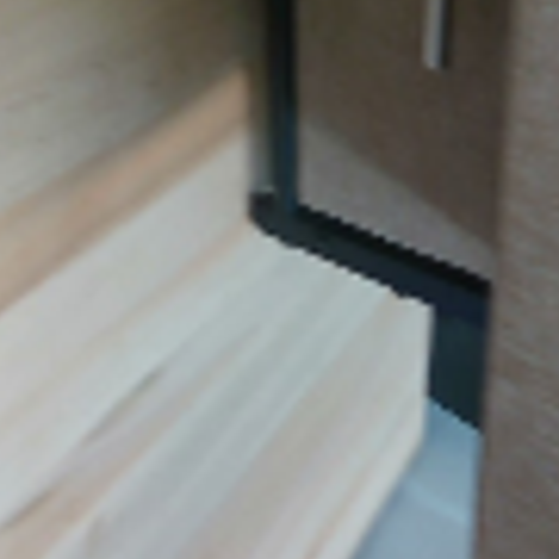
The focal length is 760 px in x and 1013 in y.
Quick sanity check: the point at (363, 83) more than 100 centimeters out from the camera? True or false?
Answer: False
Determine whether the point at (456, 499) or the point at (431, 127) is closer to the camera. Tell me briefly.
Answer: The point at (431, 127), I think.
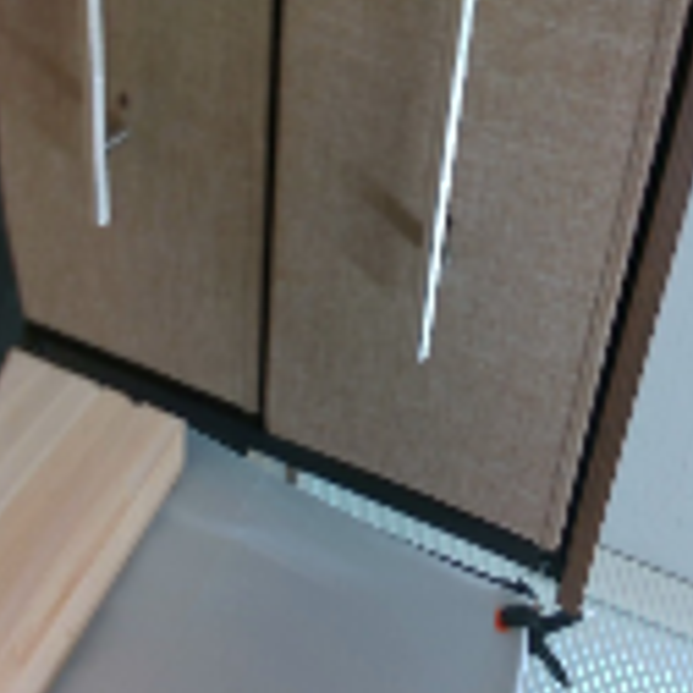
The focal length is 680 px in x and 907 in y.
Quick sanity check: the point at (156, 475) more than 140 centimeters out from the camera? True or false?
Answer: False
Determine whether the point at (420, 453) or the point at (217, 618) is closer to the camera. Tell me briefly.
Answer: The point at (420, 453), I think.
